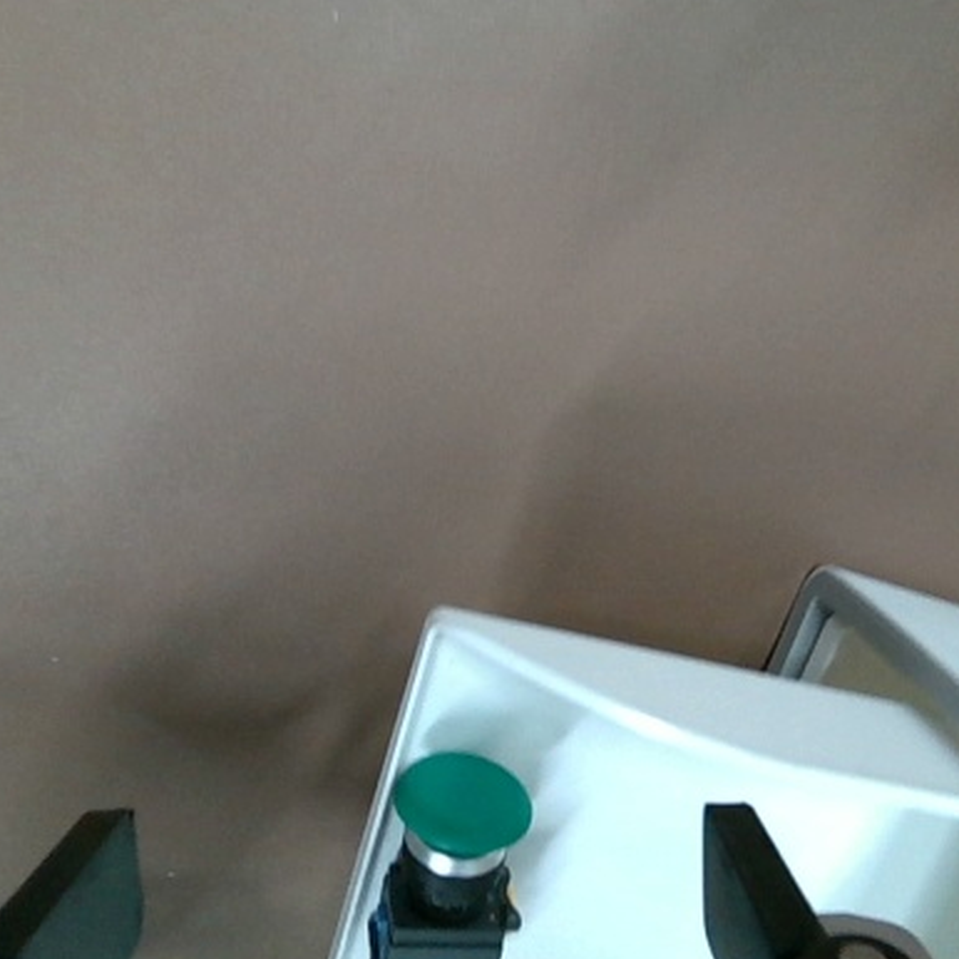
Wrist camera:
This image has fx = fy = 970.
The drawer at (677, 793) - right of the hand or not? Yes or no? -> yes
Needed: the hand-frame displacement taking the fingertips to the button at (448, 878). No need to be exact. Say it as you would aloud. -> right zero centimetres, down five centimetres and forward eight centimetres
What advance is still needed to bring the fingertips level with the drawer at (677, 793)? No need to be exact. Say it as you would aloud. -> eleven centimetres
